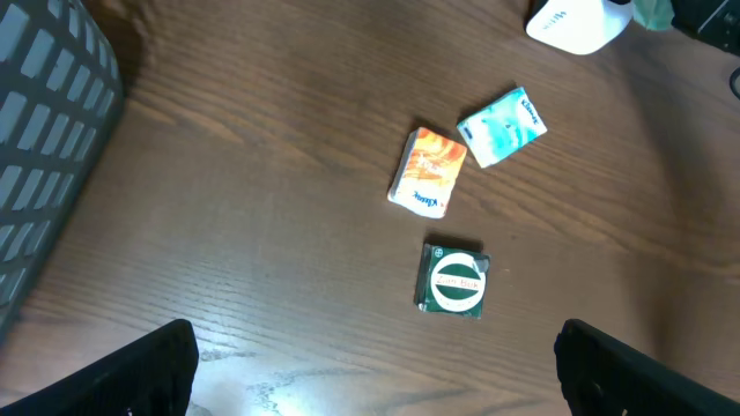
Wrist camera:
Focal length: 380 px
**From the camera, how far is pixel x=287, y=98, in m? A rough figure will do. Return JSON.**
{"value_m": 0.35}

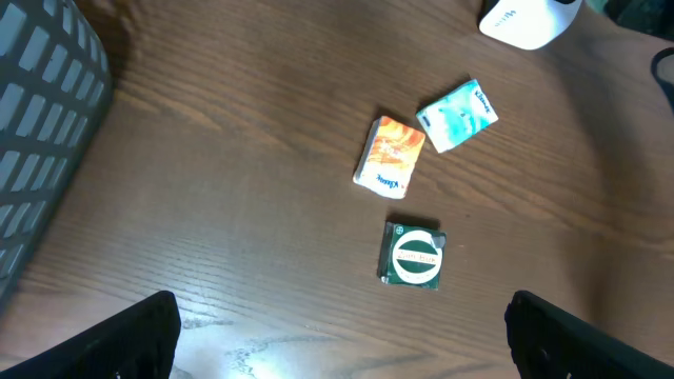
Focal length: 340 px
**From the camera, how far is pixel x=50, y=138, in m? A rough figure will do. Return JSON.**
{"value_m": 0.25}

